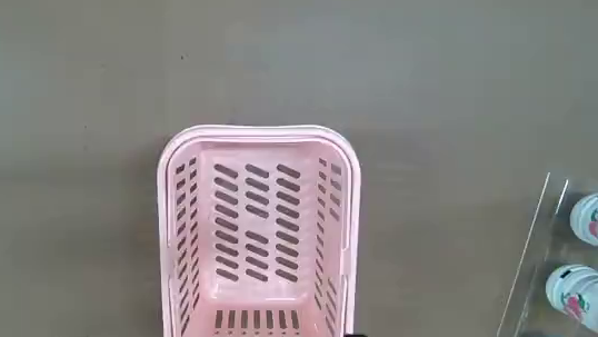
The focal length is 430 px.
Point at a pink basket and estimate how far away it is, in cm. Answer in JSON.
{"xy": [259, 202], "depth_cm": 57.9}
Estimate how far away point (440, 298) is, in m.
0.60
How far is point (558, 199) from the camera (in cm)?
57.1
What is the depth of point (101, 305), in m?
0.61
